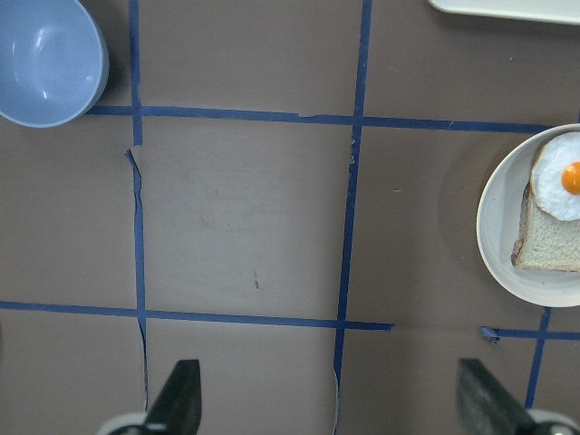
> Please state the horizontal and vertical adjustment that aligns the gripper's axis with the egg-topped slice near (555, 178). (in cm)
right: 26.2, up: 7.0
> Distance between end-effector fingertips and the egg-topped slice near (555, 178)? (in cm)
39.2
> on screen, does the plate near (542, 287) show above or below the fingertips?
above
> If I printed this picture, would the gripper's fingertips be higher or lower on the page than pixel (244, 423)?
higher
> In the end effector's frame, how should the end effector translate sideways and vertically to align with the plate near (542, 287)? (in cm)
right: 27.6, down: 5.6
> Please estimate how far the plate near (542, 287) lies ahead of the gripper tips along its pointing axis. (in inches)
12.5
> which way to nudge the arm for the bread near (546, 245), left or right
right
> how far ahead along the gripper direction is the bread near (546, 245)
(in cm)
30.1
